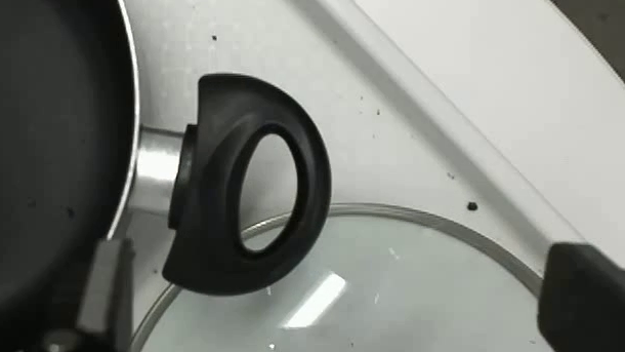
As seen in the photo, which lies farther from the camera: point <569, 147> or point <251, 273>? Seen from the camera, of point <569, 147> and point <251, 273> the further one is point <569, 147>.
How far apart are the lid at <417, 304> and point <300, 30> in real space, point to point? The vector from the lid at <417, 304> to point <300, 30> has a length of 15.4 cm.
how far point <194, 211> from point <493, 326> Between point <194, 211> and point <493, 326>, the distance is 19.3 cm.
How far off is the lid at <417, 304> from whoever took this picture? Along the camera's viewing axis, the lid at <417, 304> is 39.2 cm out.
